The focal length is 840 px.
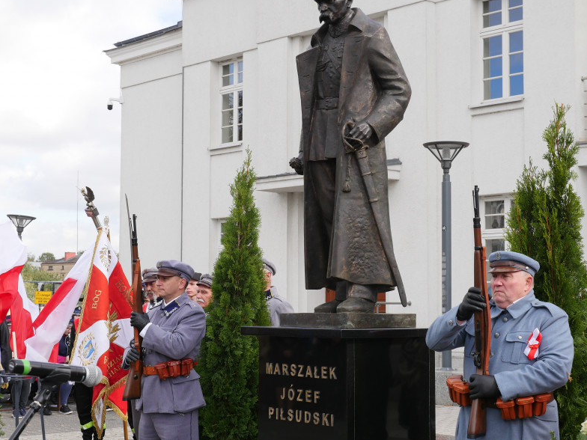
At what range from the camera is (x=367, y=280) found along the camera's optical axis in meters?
4.92

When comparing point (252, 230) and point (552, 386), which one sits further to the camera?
point (252, 230)

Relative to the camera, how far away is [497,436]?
168 inches

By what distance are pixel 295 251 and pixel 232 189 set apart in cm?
1162

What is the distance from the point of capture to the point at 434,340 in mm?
4551

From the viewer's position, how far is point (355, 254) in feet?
16.2

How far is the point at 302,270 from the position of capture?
18.0 meters

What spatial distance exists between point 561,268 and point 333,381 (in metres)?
1.57

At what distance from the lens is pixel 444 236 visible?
41.6 ft

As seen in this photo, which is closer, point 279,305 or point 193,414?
point 193,414

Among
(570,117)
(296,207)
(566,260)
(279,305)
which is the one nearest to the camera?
(566,260)

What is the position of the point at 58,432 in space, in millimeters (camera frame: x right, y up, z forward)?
(-3283, -2979, 11602)

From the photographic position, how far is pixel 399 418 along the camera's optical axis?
4691 millimetres

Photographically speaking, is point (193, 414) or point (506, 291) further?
point (193, 414)

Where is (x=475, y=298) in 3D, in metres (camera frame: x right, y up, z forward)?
(0.92, -0.40, 4.28)

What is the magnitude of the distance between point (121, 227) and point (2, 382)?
19643mm

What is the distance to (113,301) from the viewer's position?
27.4 feet

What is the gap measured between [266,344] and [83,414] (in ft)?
18.4

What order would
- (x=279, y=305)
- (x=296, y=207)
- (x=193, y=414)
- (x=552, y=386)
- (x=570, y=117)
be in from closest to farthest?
(x=552, y=386), (x=193, y=414), (x=279, y=305), (x=570, y=117), (x=296, y=207)

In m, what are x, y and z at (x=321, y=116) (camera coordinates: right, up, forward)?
(0.17, 0.64, 5.21)

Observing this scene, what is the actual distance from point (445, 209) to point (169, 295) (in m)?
7.29

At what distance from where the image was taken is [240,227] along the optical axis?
6.52 metres

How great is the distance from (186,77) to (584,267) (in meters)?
17.3
